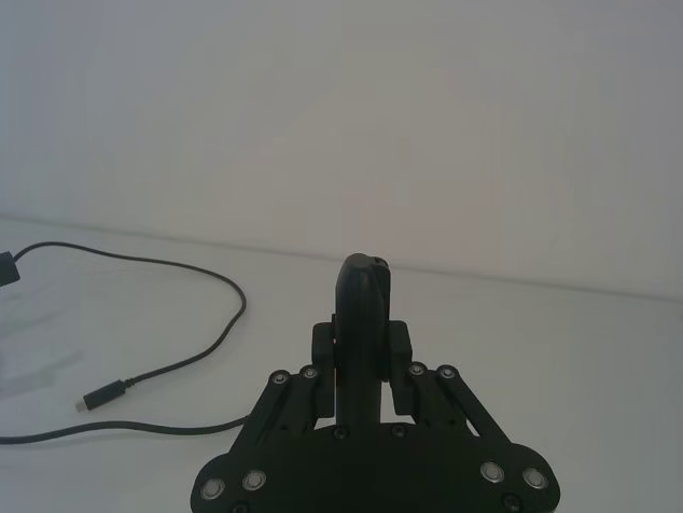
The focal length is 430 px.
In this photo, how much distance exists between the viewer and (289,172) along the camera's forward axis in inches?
24.07

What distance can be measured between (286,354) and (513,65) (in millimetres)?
416

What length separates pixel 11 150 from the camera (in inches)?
27.49

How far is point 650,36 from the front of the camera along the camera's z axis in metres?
0.44

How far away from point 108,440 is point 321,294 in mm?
284

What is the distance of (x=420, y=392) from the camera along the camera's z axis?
0.14m

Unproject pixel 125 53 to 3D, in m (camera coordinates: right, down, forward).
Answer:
(-0.298, -0.280, 0.580)

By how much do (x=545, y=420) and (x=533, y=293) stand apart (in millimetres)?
211

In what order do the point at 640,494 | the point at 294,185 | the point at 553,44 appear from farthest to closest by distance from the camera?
the point at 294,185 > the point at 553,44 > the point at 640,494

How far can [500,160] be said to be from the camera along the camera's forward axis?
53.8cm

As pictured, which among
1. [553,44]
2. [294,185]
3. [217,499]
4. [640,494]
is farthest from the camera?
[294,185]

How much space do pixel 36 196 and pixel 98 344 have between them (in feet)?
1.42

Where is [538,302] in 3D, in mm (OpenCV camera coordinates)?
(252, 59, 538)

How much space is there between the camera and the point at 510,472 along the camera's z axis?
101mm

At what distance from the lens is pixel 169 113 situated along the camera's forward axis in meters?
0.61

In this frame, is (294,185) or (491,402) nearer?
(491,402)

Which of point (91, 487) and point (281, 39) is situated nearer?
point (91, 487)

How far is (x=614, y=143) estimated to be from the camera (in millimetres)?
498

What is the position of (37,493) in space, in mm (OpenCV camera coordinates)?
(-230, 179, 319)

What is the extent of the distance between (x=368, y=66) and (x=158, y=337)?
1.335 feet

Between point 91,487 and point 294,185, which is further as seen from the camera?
point 294,185

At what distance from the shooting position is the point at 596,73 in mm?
470

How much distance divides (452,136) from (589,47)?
17.1cm
